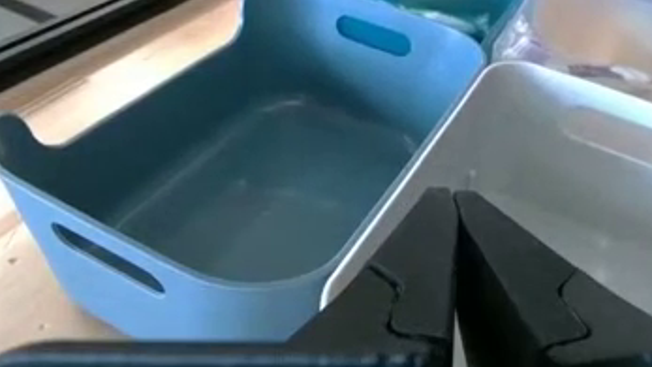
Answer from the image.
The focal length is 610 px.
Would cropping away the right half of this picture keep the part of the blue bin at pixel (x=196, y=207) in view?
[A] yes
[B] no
A
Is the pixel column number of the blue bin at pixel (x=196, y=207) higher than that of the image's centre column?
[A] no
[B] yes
A
